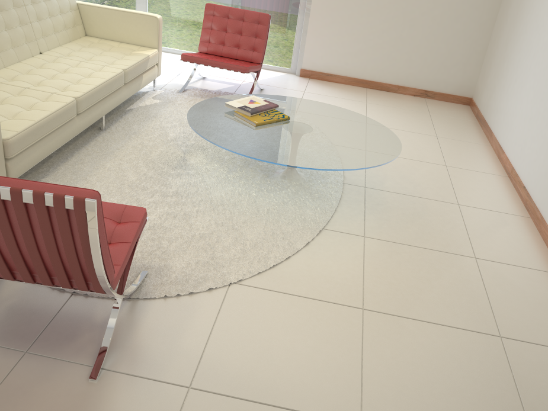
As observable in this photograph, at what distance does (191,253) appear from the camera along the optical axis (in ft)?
9.66

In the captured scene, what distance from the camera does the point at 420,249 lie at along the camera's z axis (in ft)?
10.7

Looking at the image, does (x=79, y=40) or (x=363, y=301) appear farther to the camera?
(x=79, y=40)

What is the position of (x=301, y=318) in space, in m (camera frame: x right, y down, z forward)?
(0.13, 0.55, 2.60)

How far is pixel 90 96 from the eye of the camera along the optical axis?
3.75 metres

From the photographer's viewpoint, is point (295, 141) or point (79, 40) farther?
point (79, 40)

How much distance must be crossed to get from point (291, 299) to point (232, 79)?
3.74 metres

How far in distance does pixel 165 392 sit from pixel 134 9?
17.6ft

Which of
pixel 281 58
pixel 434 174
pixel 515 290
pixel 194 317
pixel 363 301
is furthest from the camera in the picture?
pixel 281 58

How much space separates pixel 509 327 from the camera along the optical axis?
273cm

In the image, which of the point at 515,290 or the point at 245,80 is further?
the point at 245,80

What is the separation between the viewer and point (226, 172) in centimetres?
384

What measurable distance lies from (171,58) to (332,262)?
4165 millimetres

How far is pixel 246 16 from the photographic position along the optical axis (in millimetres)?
5258

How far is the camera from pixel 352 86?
6232 mm

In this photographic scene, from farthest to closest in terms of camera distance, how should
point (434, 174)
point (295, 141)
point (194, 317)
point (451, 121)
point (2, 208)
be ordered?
point (451, 121) > point (434, 174) > point (295, 141) > point (194, 317) > point (2, 208)

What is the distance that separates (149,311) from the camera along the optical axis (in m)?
2.52

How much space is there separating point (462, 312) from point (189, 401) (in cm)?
150

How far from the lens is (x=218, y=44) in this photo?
212 inches

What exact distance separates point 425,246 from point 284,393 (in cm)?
153

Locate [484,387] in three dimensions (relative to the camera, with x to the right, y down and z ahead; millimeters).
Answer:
(936, 806, 2358)

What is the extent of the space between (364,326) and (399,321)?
0.20 m

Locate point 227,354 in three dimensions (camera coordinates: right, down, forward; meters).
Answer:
(-0.20, 0.65, 2.35)
